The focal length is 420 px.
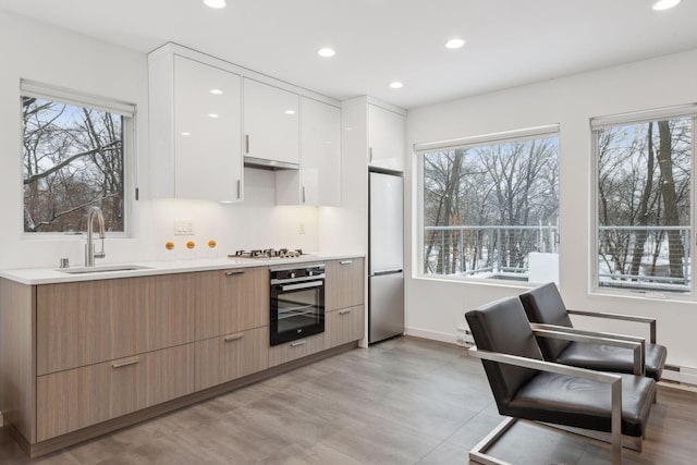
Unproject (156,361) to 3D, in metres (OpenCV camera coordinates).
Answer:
(-1.19, 0.80, 2.62)

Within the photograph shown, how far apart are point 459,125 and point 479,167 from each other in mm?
474

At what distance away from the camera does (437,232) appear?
183 inches

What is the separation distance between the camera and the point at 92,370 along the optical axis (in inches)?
92.3

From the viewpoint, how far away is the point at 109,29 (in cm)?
281

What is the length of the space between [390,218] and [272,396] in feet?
7.22

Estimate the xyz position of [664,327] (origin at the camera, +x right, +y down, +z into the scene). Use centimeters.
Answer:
(243, 73, 325)

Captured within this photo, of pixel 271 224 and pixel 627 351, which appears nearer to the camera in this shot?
pixel 627 351

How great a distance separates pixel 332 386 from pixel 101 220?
1.99 meters

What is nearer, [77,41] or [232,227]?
[77,41]

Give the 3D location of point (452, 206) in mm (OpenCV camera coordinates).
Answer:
(1116, -280, 4535)

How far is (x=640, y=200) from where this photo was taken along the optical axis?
3.47 metres

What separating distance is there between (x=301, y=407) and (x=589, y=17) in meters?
3.11

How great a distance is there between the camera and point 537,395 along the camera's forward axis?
6.66 ft

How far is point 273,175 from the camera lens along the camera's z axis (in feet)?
13.7

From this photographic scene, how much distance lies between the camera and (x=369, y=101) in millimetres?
4242

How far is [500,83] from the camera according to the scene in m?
3.85

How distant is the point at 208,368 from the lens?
2.90 metres

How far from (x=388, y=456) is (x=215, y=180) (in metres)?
2.29

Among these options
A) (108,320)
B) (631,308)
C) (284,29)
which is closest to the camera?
(108,320)

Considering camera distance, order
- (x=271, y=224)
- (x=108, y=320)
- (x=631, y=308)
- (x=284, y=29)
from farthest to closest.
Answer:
(x=271, y=224)
(x=631, y=308)
(x=284, y=29)
(x=108, y=320)

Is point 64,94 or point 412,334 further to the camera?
point 412,334

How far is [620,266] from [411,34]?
2584 mm
